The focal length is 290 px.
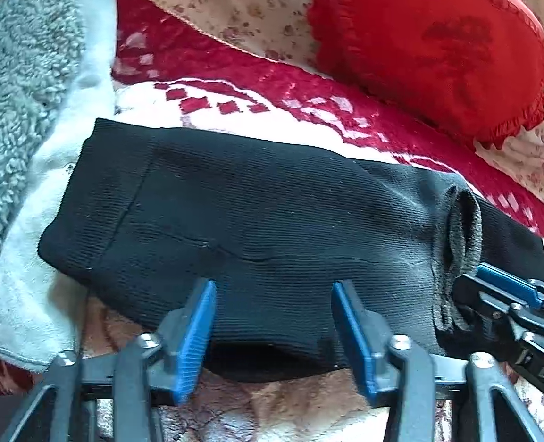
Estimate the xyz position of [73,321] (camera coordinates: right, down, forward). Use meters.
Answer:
(-0.116, 0.059, 0.133)

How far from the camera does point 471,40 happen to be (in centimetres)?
25.6

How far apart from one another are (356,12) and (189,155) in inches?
11.57

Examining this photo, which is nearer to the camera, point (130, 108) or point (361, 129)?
point (130, 108)

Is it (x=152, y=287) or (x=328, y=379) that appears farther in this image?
(x=328, y=379)

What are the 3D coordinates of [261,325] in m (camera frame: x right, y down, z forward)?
(-0.005, 0.048, 0.129)

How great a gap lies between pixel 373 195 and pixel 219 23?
1.274ft

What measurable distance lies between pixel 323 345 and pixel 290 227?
68 mm

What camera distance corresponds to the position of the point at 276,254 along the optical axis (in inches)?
6.12

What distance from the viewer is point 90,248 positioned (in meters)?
0.123

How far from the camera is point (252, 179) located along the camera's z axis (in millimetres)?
170

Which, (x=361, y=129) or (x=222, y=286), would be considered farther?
(x=361, y=129)

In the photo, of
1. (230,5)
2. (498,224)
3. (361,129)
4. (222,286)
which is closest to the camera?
(222,286)

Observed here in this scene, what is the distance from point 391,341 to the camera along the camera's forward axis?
76 millimetres

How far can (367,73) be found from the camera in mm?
341

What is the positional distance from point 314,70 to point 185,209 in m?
0.362

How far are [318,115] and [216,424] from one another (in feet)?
0.845

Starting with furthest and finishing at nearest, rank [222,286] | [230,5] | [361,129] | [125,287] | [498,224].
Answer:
[230,5] > [361,129] > [498,224] > [222,286] > [125,287]

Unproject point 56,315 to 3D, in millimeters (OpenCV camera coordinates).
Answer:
(-126, 55, 129)

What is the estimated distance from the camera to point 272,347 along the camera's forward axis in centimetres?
12.4

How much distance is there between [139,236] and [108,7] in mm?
282

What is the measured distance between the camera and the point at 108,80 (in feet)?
0.695

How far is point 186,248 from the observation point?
139 millimetres
